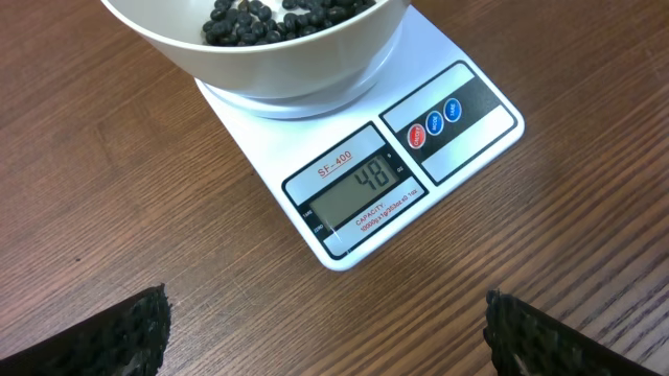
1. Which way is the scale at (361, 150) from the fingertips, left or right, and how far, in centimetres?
1.6 cm right
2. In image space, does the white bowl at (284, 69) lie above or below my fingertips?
above
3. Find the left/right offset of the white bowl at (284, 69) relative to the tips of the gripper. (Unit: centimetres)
2.1 cm left
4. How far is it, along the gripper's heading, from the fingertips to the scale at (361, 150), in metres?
0.121 m
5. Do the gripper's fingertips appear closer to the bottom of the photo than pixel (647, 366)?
no
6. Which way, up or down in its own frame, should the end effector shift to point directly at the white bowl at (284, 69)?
up
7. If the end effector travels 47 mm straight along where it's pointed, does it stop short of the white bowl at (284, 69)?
yes
